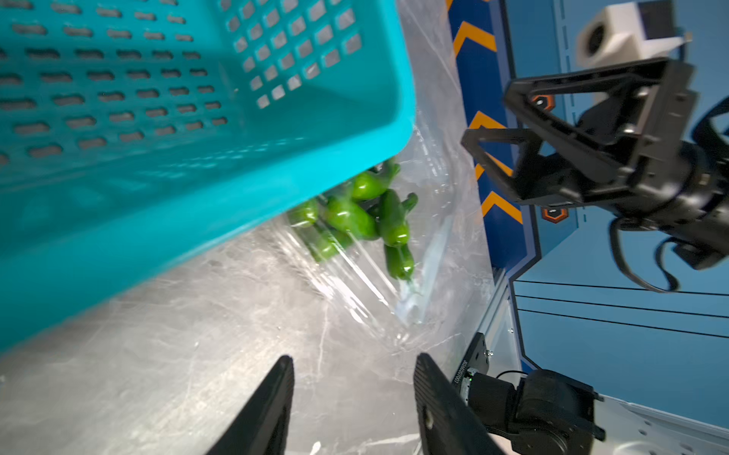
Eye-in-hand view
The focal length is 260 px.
Input: Taking x to grow rightward, would the offset dx = x_centre - x_object for the teal basket at (185, 114) be negative or positive?
Output: positive
Input: Should a person facing the camera turn right to look at the teal basket at (185, 114)?
Output: yes
